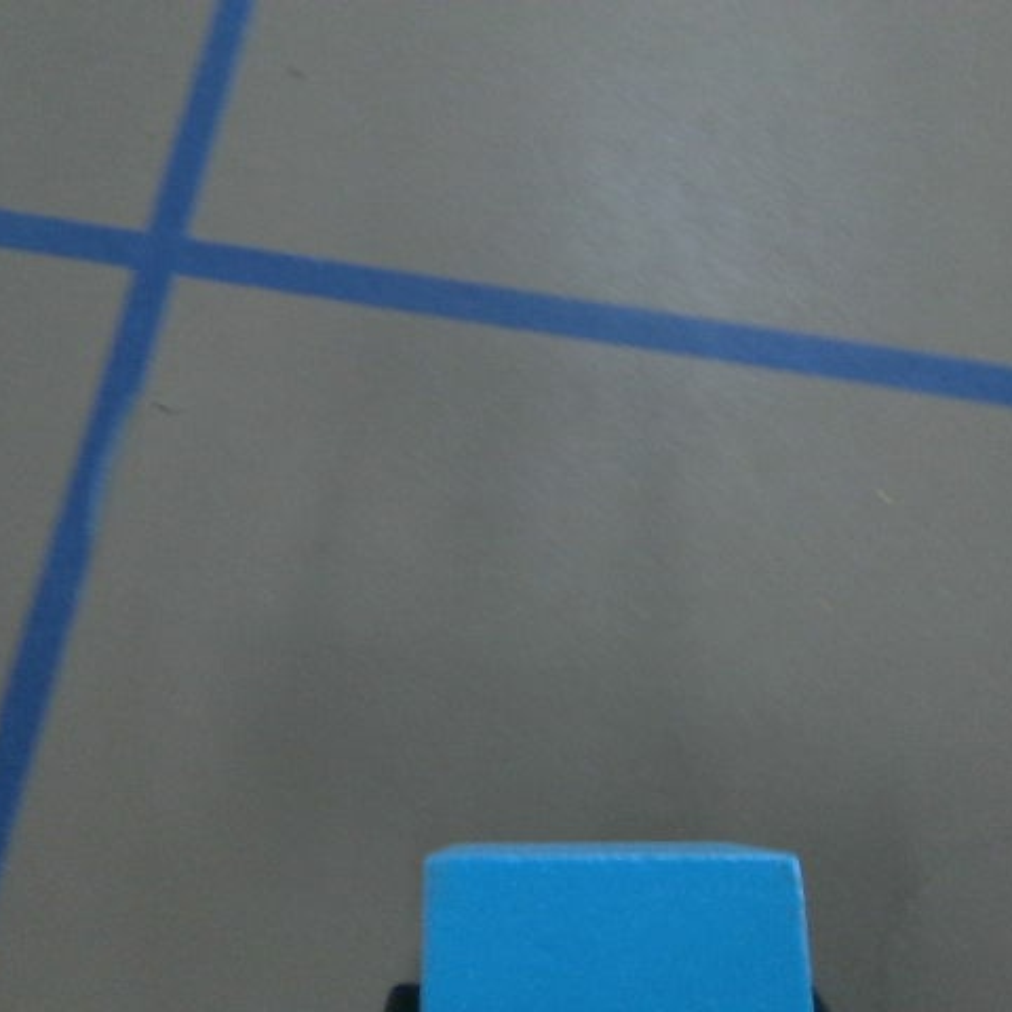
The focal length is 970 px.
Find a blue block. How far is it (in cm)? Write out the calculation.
Location: (532, 926)
Edges: (424, 927), (804, 927)
Size in pixels = 804 - 424 = 380 px
Real size ~ 4.8 cm
Depth = focal length * real size / size in pixels = 970 * 4.8 / 380 = 12.3 cm
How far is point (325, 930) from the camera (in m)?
0.189
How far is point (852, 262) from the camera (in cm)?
23.7
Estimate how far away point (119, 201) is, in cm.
24.0
